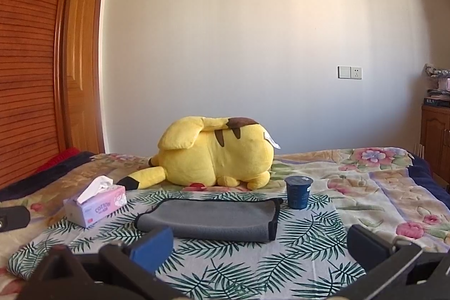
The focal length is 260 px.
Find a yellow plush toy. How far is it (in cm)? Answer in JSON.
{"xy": [225, 152], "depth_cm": 83.1}
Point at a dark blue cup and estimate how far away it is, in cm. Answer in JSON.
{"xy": [298, 186], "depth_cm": 61.4}
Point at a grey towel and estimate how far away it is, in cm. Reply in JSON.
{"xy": [207, 220], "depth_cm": 55.3}
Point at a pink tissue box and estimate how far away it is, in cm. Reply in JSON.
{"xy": [86, 213], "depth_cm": 50.1}
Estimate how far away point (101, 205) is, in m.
0.55
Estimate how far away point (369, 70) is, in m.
1.67
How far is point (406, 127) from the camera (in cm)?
174.9
